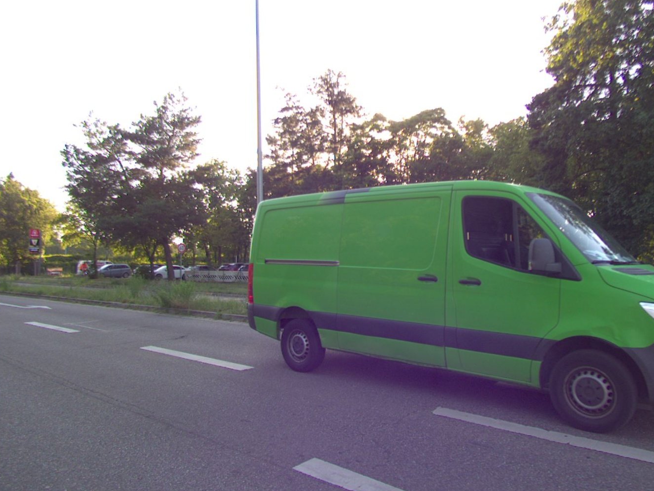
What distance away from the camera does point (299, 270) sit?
650 centimetres

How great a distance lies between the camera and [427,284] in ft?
16.9

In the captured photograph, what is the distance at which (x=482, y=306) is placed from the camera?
4718 mm

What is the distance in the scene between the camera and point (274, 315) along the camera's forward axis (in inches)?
284

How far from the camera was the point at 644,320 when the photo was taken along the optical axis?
4.08 meters

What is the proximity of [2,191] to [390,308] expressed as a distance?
7953 centimetres

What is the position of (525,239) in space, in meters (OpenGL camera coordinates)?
(1.87, 0.06, -4.52)

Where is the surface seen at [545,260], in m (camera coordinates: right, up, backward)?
(2.00, -0.13, -4.38)

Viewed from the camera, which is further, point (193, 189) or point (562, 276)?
point (193, 189)

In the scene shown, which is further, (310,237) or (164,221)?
(164,221)

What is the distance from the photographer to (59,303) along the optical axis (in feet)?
64.9

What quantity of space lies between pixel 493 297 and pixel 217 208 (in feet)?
192

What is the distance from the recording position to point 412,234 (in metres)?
5.34

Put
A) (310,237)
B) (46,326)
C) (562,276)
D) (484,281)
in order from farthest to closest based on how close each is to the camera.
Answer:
(46,326), (310,237), (484,281), (562,276)

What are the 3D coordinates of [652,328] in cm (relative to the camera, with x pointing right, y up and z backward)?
(268, -67, -388)

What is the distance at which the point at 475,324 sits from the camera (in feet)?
15.5

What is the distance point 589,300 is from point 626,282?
376 millimetres

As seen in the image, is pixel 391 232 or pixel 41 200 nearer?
pixel 391 232

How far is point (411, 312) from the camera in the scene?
527cm

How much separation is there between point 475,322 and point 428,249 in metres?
0.91

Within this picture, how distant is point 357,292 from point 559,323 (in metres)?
2.33

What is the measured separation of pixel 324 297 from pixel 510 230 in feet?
8.12

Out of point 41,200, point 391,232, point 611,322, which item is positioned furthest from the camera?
point 41,200
